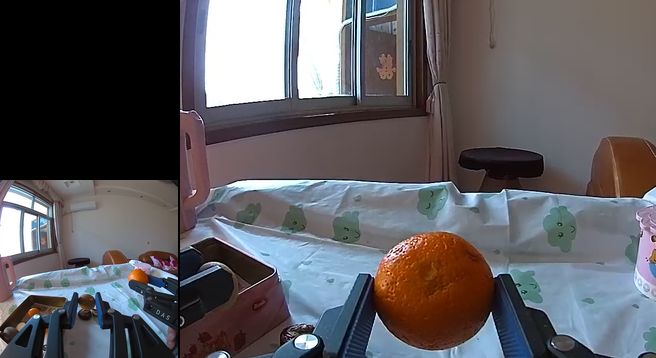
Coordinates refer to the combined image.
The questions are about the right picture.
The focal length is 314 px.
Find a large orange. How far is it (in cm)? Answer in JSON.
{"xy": [434, 290], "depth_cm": 10.0}
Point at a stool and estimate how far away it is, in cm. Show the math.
Position in the image: (501, 160)
Endpoints: (471, 170), (544, 167)
Size in the image = sqrt((544 - 471)**2 + (170 - 167)**2) = 73 px
Physical size ~ 49.3 cm
Depth = focal length * physical size / size in the image = 314 * 49.3 / 73 = 212.1 cm
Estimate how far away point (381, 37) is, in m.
2.039
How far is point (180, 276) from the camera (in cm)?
12.1
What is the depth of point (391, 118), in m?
2.065
